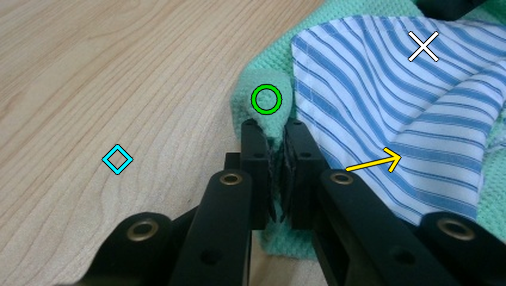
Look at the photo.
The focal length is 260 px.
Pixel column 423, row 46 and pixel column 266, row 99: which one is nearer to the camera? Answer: pixel column 266, row 99
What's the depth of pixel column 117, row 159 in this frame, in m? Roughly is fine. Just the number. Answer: 0.12
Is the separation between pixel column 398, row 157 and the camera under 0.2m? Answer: yep
